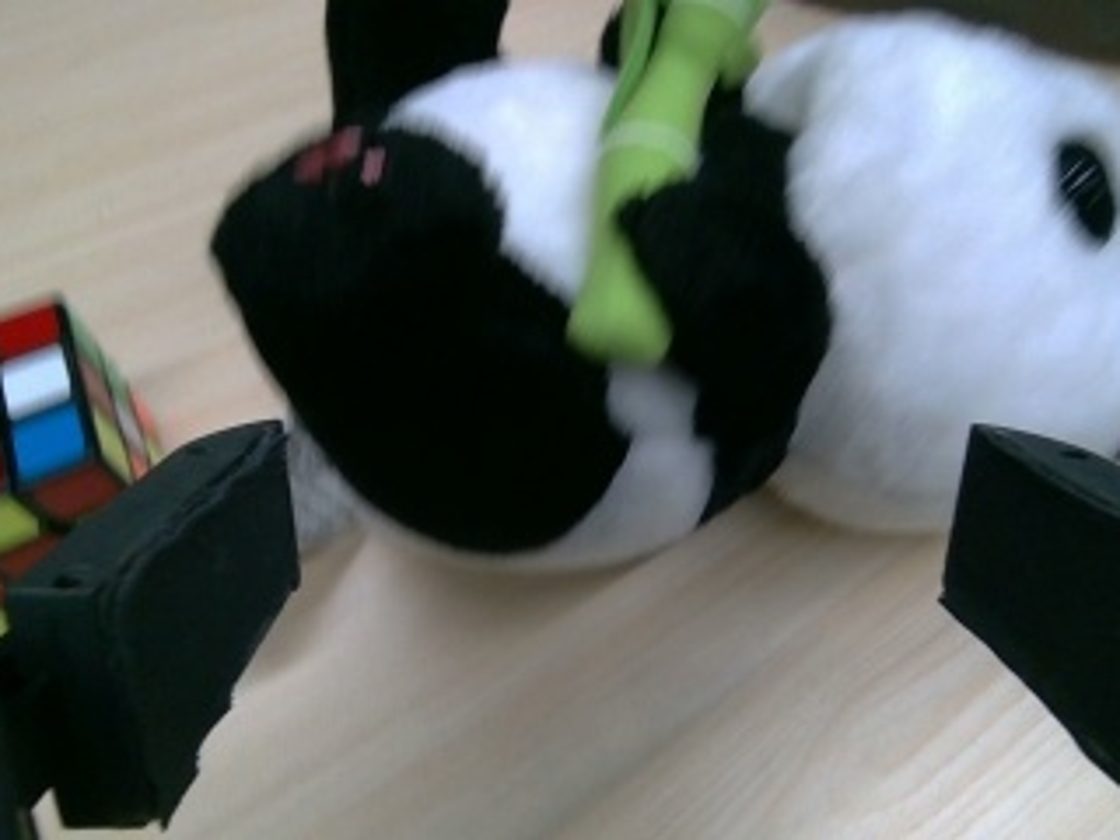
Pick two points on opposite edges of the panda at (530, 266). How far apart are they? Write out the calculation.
Real span ~ 11.4 cm
Edges: (421, 543), (607, 71)
Apparent span = sqrt((607 - 421)**2 + (543 - 71)**2) = 507 px
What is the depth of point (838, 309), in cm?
15.7
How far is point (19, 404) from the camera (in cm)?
18.0
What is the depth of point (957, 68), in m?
0.155
